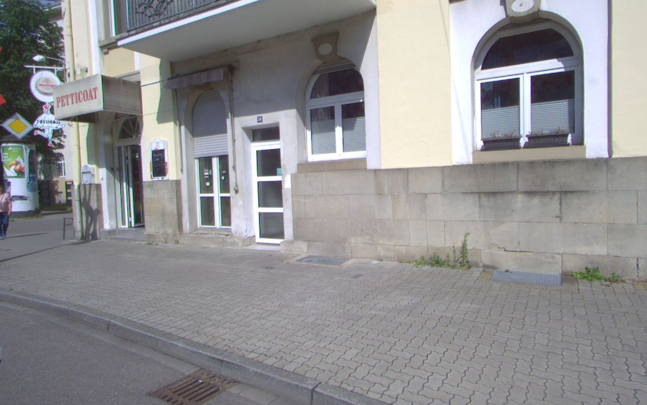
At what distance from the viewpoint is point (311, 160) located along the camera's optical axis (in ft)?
25.7

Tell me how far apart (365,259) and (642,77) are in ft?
15.1

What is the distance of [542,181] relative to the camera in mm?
5234

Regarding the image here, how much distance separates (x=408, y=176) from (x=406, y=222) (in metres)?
0.72

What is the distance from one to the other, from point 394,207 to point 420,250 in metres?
0.80

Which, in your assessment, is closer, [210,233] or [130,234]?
[210,233]

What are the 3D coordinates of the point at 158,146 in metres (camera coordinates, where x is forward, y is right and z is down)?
(9.64, -3.98, -1.30)

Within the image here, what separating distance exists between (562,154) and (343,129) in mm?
3777

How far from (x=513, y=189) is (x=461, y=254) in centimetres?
120

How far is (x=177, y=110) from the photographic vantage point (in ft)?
30.6

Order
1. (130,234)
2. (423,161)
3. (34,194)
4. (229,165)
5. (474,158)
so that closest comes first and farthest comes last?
(474,158) < (423,161) < (229,165) < (130,234) < (34,194)

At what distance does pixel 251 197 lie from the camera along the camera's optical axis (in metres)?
8.58

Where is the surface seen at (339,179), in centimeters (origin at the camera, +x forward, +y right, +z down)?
(694, 30, -39)

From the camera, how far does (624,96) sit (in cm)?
474

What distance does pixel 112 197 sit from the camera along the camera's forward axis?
11220 mm

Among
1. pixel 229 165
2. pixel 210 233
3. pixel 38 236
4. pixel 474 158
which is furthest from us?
pixel 38 236

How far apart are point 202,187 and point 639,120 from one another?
8537mm

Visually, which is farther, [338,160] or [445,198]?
[338,160]

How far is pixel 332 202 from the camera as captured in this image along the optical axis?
705 centimetres

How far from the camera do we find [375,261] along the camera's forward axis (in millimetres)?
6578

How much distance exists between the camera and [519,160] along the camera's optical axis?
5.50m

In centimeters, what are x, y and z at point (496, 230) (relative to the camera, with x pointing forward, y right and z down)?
(559, 255, 39)
